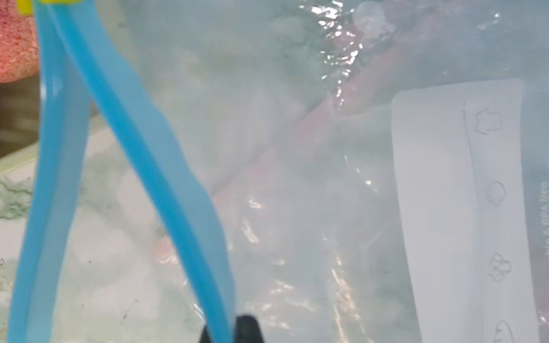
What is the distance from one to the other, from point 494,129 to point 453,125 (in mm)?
21

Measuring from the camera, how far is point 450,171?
0.858ft

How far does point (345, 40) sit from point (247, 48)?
0.173 feet

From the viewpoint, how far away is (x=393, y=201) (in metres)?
0.261

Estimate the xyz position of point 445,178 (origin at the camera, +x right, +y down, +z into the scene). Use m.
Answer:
(0.088, 0.001, 0.262)

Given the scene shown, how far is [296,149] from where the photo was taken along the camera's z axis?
0.253 metres

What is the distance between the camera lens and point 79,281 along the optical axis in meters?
0.252

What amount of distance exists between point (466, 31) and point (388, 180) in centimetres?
8.5

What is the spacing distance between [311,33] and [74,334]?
199mm

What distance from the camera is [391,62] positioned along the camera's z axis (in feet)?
0.827

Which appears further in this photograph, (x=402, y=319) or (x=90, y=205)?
(x=402, y=319)

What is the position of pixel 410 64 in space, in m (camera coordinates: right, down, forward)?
(0.071, -0.055, 0.253)

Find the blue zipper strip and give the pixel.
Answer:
(133, 138)

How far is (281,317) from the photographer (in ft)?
0.862

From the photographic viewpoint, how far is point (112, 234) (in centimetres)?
25.1

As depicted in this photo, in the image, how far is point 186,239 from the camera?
82 mm

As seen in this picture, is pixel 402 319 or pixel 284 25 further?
pixel 402 319
